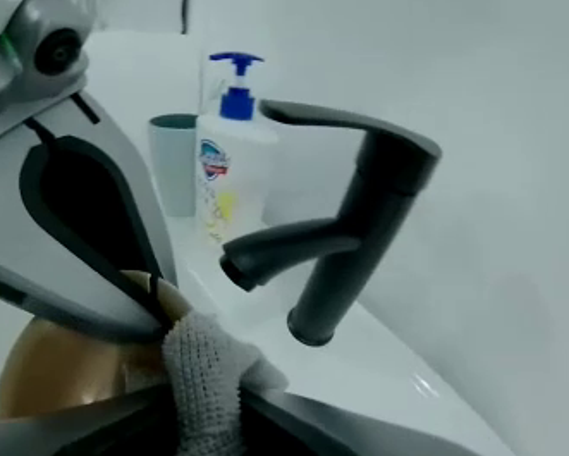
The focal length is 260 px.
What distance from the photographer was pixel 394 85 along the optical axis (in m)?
0.23

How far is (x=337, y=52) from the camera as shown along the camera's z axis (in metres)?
0.25

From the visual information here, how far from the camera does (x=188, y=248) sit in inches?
11.43

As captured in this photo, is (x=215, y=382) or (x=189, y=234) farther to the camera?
(x=189, y=234)

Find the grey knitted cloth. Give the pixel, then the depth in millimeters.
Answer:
(201,415), 66 millimeters

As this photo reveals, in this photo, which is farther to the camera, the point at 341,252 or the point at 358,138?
the point at 358,138

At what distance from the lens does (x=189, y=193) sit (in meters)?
0.32

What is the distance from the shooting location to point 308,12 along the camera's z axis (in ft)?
0.84

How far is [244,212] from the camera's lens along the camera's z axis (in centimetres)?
25.7

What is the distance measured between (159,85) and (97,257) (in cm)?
43.3

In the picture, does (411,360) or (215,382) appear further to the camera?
(411,360)

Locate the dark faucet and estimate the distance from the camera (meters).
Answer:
(353, 234), 0.156 meters

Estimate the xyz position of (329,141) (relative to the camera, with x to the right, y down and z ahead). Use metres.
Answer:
(0.051, -0.095, 0.289)

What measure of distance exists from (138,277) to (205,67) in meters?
0.46

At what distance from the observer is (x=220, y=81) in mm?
395

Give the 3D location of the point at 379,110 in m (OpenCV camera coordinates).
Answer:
(0.093, -0.110, 0.242)

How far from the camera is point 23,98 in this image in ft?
0.17

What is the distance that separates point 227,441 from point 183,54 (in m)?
0.52
